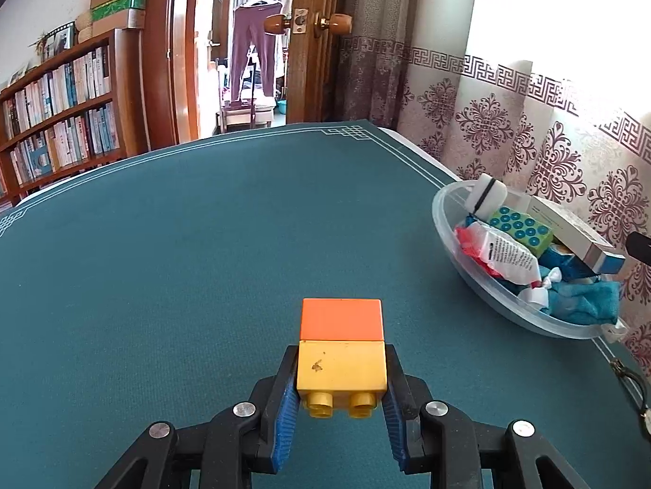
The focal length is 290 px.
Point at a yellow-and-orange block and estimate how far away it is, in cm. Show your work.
Location: (342, 351)
Edge pixels: (341, 299), (341, 408)
Size in the image = 408 − 299 = 109 px
Real size ≈ 4.2 cm
Depth = focal length × real size ÷ size in the image = 290 × 4.2 ÷ 109 = 11.2 cm
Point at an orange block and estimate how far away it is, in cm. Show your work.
Location: (326, 319)
Edge pixels: (301, 319), (382, 320)
Size in the image = √((382 − 301)² + (320 − 319)²) = 81 px
Real size ≈ 3.1 cm
Depth = focal length × real size ÷ size in the image = 290 × 3.1 ÷ 81 = 11.1 cm
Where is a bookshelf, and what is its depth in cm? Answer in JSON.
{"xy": [121, 105], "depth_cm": 70.8}
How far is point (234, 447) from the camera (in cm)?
6.3
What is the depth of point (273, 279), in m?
0.22
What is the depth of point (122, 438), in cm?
11.5
